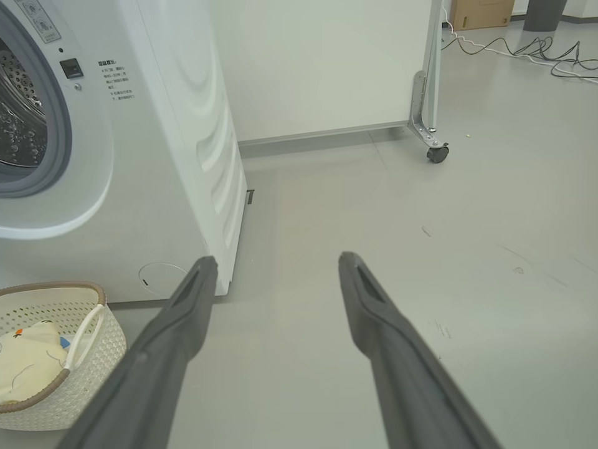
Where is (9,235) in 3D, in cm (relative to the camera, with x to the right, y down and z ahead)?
(-51.0, 1.9, 50.7)

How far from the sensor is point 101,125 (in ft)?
1.31

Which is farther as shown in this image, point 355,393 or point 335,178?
point 335,178

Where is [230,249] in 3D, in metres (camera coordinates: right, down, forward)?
(-0.150, 0.055, 0.681)

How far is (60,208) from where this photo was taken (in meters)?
0.49

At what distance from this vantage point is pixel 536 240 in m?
0.69

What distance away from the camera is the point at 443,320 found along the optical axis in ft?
1.86

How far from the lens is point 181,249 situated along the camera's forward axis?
1.744 ft

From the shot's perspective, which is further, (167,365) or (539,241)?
(539,241)

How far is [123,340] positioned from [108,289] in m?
0.11

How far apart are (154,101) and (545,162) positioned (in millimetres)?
1042

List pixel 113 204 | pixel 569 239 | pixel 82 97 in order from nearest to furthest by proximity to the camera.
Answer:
pixel 82 97, pixel 113 204, pixel 569 239

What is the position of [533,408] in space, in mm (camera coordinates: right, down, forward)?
(332, 260, 447)

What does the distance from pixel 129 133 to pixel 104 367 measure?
37.5 cm

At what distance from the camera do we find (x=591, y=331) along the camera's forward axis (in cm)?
52.6

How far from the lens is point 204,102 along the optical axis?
1.892 feet

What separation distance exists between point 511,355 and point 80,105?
732 millimetres

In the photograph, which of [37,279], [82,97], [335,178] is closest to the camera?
[82,97]

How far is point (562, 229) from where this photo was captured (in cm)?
71.1

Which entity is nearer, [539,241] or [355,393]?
[355,393]

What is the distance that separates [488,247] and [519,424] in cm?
35.8

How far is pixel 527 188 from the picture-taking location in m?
0.84

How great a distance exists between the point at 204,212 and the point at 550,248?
27.79 inches
